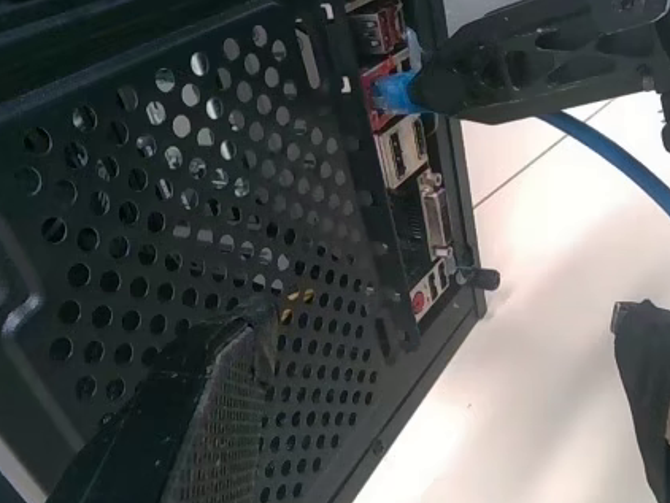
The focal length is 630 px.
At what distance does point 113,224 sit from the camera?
0.435ft

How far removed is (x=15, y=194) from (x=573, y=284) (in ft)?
0.82

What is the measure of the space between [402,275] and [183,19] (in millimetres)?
118

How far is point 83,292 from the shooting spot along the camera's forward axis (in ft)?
0.42

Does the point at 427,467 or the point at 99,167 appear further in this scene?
the point at 427,467

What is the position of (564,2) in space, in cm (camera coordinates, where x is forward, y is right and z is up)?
(14.1, 5.3, 5.8)

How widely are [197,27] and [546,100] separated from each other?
85 mm

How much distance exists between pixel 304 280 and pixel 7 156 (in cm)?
8.9

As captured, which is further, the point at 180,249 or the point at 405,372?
the point at 405,372

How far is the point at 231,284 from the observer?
16.2cm

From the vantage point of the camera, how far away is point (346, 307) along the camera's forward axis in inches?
8.19

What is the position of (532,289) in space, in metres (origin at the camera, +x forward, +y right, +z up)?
(0.300, 0.097, -0.019)

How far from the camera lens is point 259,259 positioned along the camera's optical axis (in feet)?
0.56

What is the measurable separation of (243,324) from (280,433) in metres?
0.10

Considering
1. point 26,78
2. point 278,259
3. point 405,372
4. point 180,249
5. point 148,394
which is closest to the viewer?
point 148,394

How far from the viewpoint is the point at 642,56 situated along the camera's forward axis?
0.431 feet

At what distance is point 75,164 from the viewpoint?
0.12 metres

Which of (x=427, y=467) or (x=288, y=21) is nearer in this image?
(x=288, y=21)

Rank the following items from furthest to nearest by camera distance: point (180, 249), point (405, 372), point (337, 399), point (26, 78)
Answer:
1. point (405, 372)
2. point (337, 399)
3. point (180, 249)
4. point (26, 78)

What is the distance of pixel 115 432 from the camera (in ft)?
0.23

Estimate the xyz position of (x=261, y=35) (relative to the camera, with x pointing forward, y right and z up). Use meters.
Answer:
(0.159, -0.018, 0.054)

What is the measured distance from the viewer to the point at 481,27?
0.16 metres
